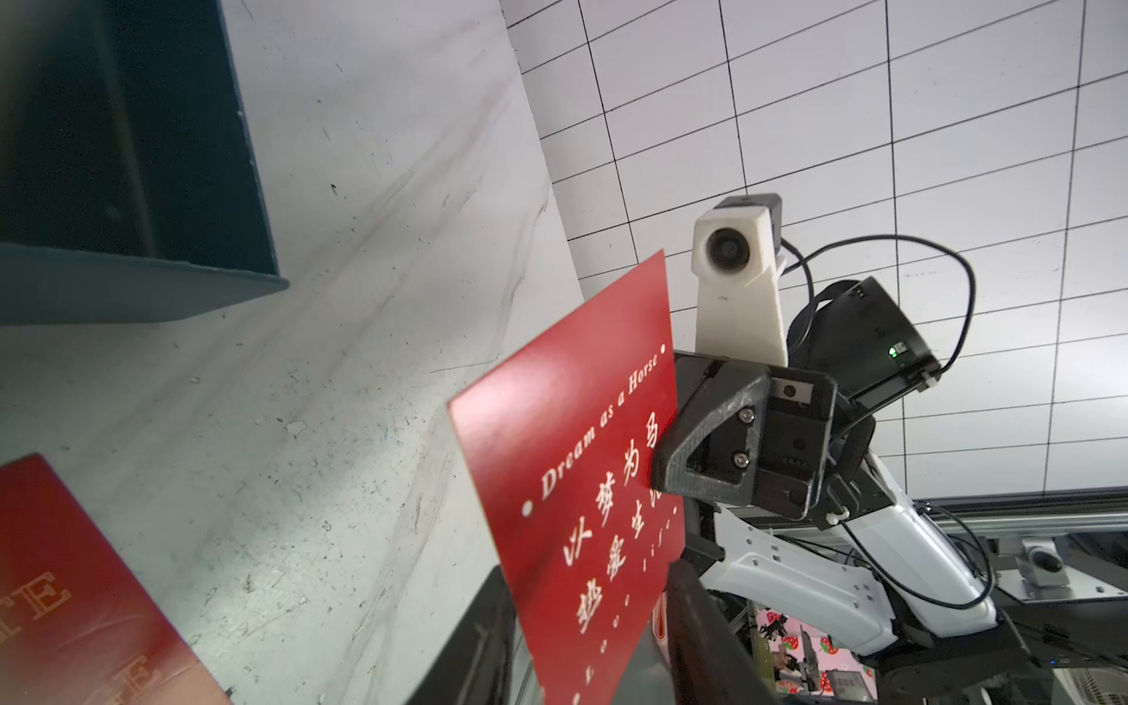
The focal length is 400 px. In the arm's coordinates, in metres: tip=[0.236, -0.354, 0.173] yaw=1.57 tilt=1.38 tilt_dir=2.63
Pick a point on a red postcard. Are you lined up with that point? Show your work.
Red postcard: at (561, 422)
Spot straight below the gripper: (540, 578)
Offset right in the image ≈ -0.015 m, after correcting for the viewing angle (in raw pixels, the point is right of the landing spot)
Offset up in the image ≈ 0.032 m
Image right, in the arm's axes = (cos(yaw), sin(yaw)) = (cos(1.57), sin(1.57)) = (0.001, 1.000)
Image up, in the arm's axes = (-sin(yaw), cos(yaw)) = (-1.000, 0.001)
Move = offset right · image right + offset up · image up = -0.015 · (0.001, 1.000) + 0.032 · (-1.000, 0.001) = (-0.032, -0.015) m
Target = tip + move = (0.236, -0.354) + (-0.032, -0.015) = (0.204, -0.369) m
Length of the move = √((-0.032)² + (-0.015)²) = 0.035 m
Lined up (within 0.02 m)? 0.035 ≥ 0.02, so no
